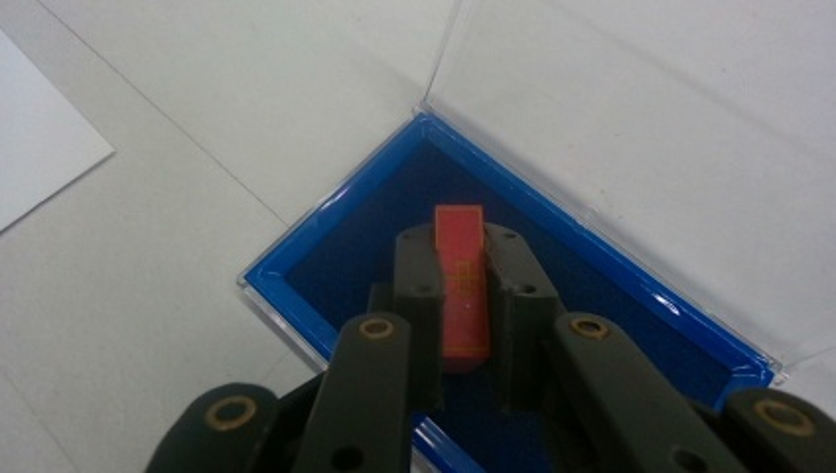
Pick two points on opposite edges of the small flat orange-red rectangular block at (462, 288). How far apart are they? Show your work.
Physical size ≈ 3.7 cm
Opposite edges: (458, 206), (466, 370)
Size in the image = √((466 − 458)² + (370 − 206)²) = 164 px
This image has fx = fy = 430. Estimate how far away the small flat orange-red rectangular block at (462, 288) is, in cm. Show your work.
Distance from the camera = focal length × physical size ÷ size in the image = 430 × 3.7 ÷ 164 = 9.7 cm
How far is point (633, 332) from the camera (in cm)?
12.6
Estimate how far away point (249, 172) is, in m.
0.159
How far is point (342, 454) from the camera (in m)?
0.048
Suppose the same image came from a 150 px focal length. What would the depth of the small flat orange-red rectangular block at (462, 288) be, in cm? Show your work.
Distance from the camera = focal length × physical size ÷ size in the image = 150 × 3.7 ÷ 164 = 3.4 cm
